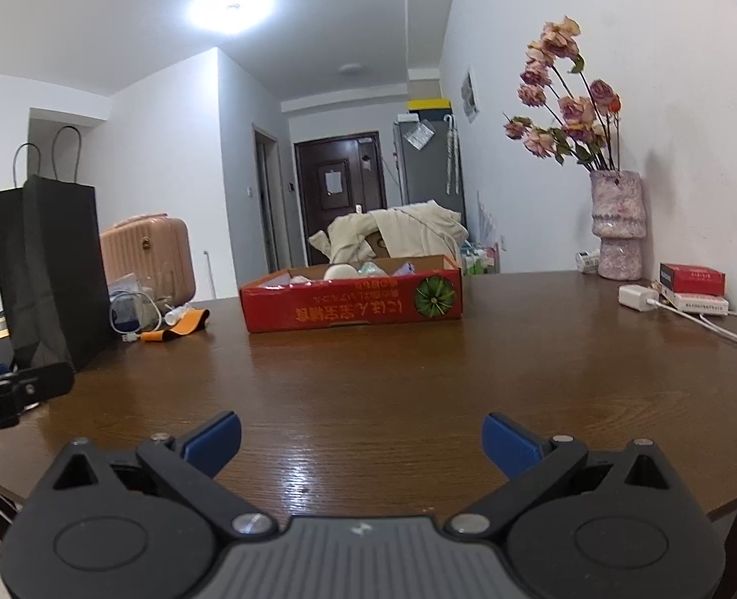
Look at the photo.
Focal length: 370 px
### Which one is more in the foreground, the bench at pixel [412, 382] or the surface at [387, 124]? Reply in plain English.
Of the bench at pixel [412, 382] and the surface at [387, 124], the shallower in depth is the bench at pixel [412, 382].

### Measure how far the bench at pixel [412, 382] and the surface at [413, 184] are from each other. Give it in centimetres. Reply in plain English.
The bench at pixel [412, 382] and the surface at [413, 184] sit about 308 cm from each other.

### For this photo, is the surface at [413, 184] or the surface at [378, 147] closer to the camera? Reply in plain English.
Between the surface at [413, 184] and the surface at [378, 147], the one closer to the camera is the surface at [413, 184].

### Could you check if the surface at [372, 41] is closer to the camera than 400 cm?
Yes.

